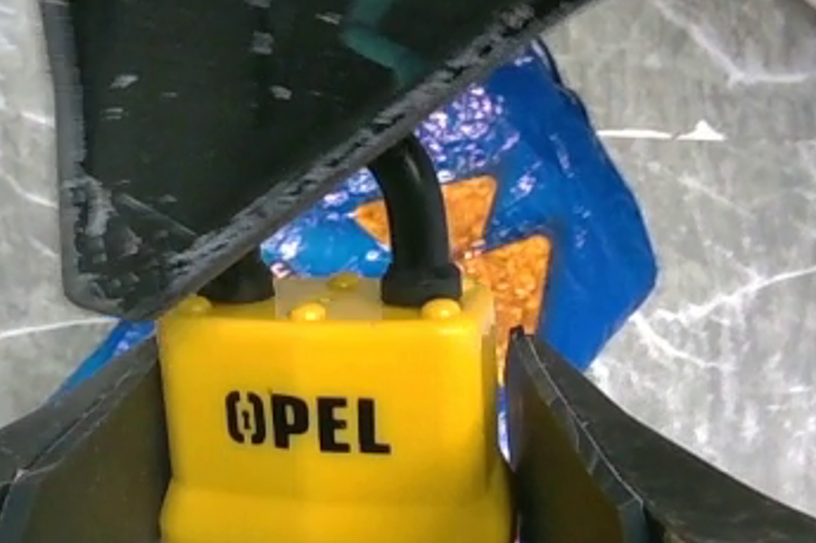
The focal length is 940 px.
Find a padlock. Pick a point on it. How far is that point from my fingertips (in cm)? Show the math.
Where the fingertips would meet: pixel (341, 354), depth ≈ 14.9 cm
Padlock: pixel (335, 446), depth ≈ 11.8 cm
Forward = object depth − fingertip depth = 11.8 − 14.9 = -3.1 cm
Right of the fingertips ≈ 0.0 cm
Down from the fingertips ≈ 0.8 cm
Distance = √(forward² + right² + down²) = √((-3.1)² + 0.0² + 0.8²) = 3.2 cm
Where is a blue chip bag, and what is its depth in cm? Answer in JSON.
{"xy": [544, 219], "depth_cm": 39.5}
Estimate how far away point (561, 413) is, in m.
0.107
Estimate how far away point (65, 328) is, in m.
0.352
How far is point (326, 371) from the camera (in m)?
0.116
